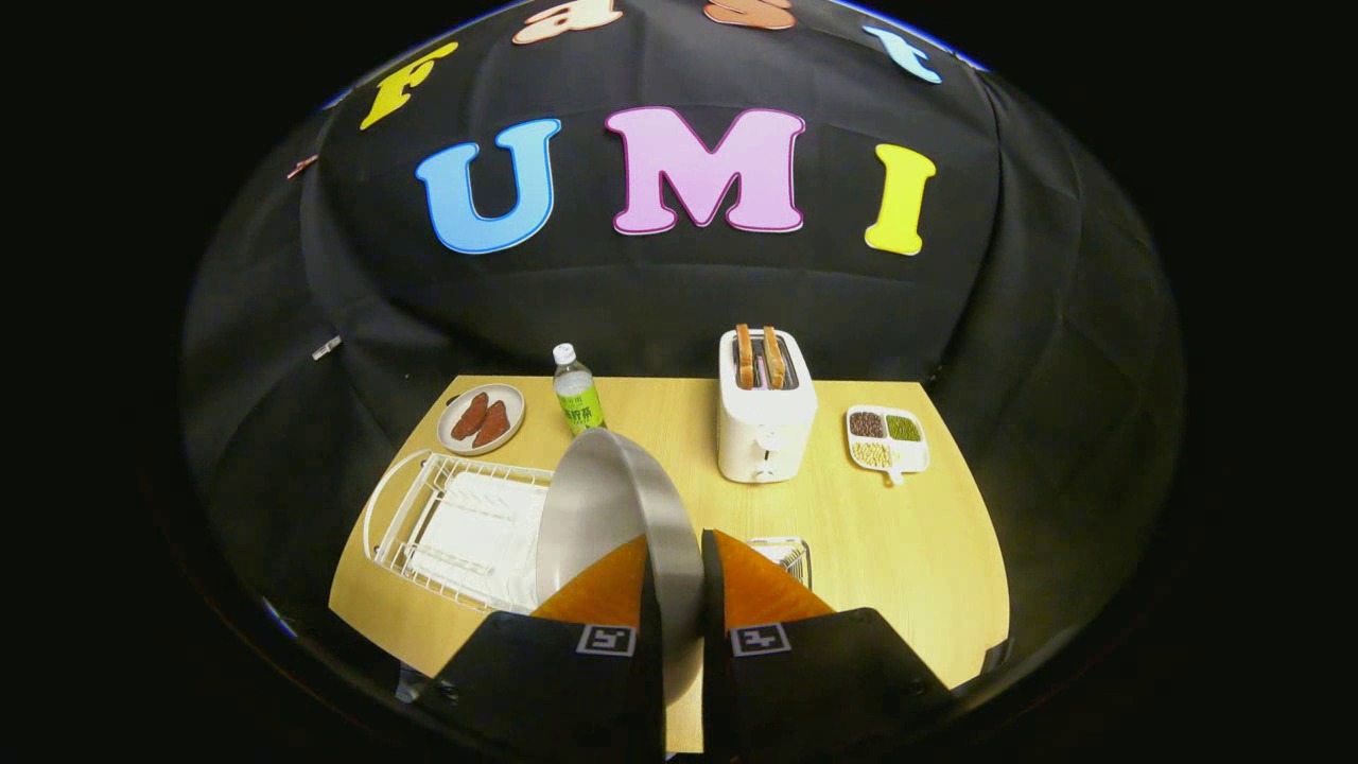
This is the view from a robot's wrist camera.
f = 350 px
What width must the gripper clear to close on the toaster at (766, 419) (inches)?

About 4.7 inches

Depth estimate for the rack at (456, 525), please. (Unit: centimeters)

About 40.4 centimeters

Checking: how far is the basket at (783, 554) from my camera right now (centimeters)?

About 34.0 centimeters

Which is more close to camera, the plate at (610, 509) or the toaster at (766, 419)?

The plate

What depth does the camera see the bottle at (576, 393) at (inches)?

About 17.8 inches

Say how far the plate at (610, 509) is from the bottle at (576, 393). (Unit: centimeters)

About 26.9 centimeters

